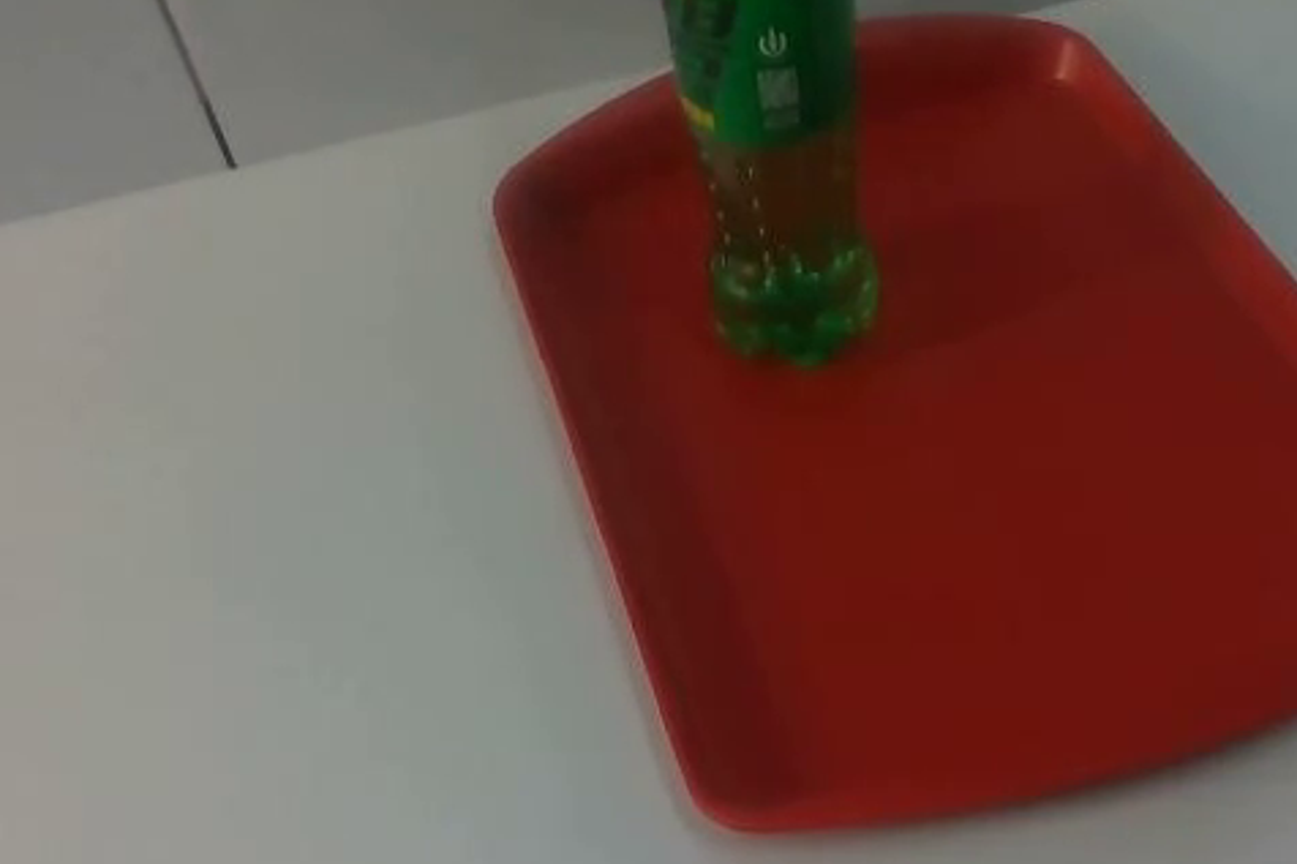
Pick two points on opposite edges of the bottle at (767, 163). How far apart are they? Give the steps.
Physical size ~ 4.9 cm
Edges: (703, 169), (855, 156)
Apparent size = sqrt((855 - 703)**2 + (169 - 156)**2) = 153 px
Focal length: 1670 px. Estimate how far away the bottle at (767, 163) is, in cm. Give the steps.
Depth = focal length * physical size / apparent size = 1670 * 4.9 / 153 = 53.5 cm
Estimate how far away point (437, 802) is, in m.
0.49
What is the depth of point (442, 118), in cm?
72.3
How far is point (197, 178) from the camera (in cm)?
71.2
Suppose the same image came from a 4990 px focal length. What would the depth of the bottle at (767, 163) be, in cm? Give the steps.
Depth = focal length * physical size / apparent size = 4990 * 4.9 / 153 = 159.8 cm
